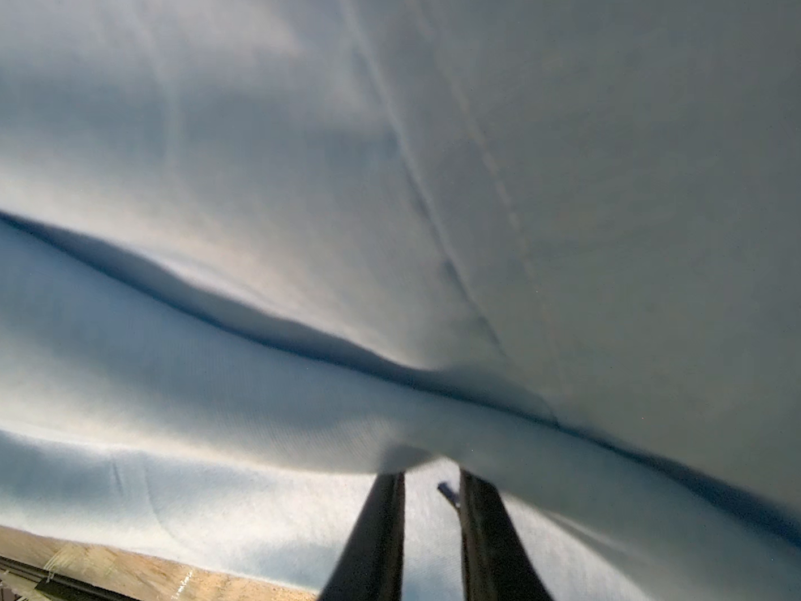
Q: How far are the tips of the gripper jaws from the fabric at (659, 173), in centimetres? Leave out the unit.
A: 8.1
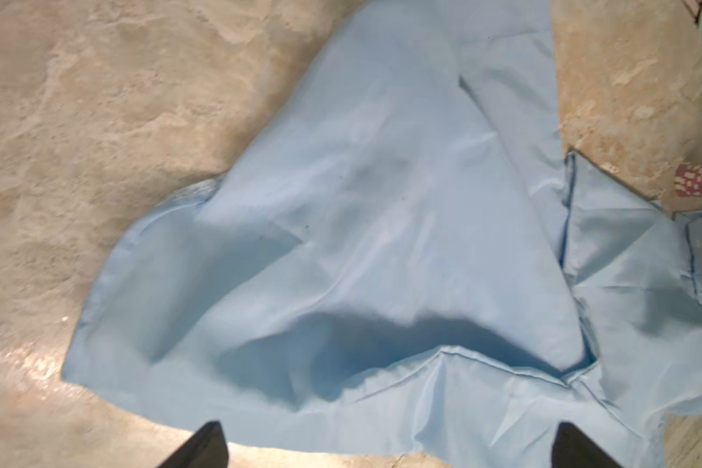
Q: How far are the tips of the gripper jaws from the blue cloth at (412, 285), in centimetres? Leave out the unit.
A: 18.0
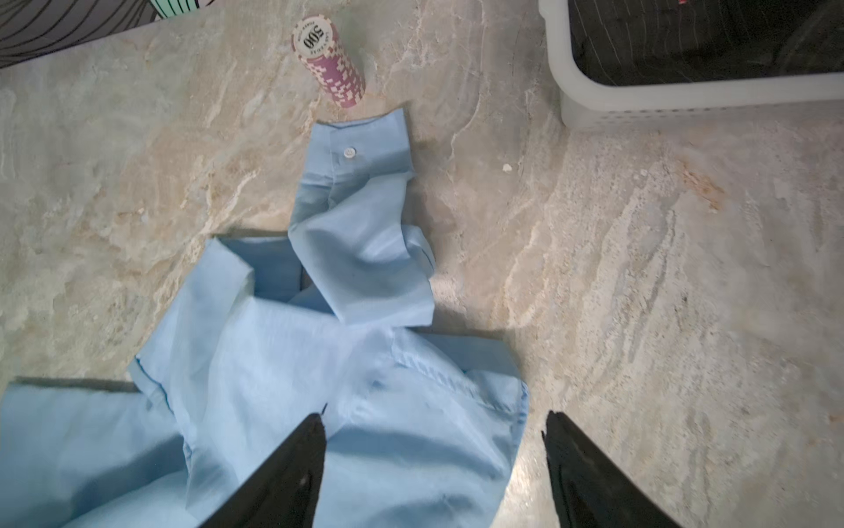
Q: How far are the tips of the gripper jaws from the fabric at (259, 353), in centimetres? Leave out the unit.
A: 17.7
